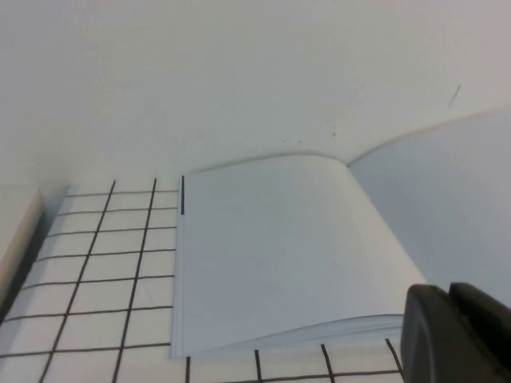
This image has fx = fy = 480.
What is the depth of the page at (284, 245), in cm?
47.3
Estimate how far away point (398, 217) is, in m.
0.496
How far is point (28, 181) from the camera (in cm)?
58.2
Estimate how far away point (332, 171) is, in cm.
57.2
